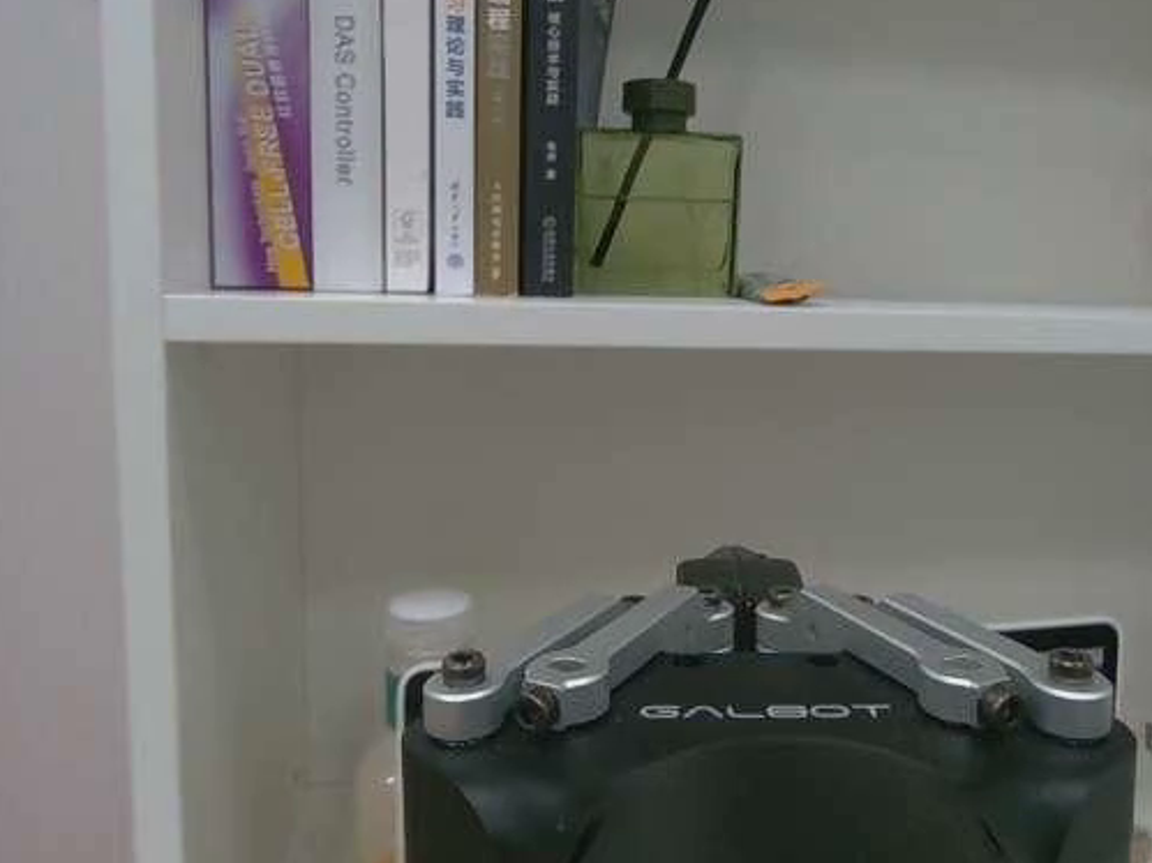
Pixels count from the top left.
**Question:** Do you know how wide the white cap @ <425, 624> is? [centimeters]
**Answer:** 4 cm.

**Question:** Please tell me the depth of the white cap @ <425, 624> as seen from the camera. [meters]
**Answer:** 0.41 m.

